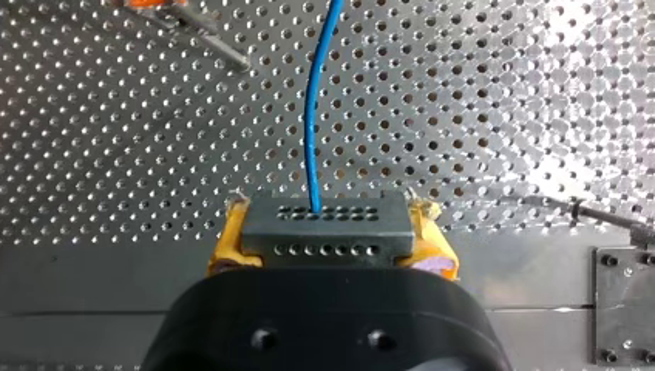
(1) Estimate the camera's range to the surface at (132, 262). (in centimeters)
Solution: about 43.1 centimeters
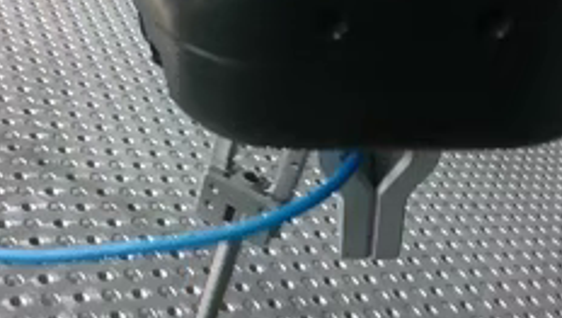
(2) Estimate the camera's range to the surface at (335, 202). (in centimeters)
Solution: about 50.4 centimeters
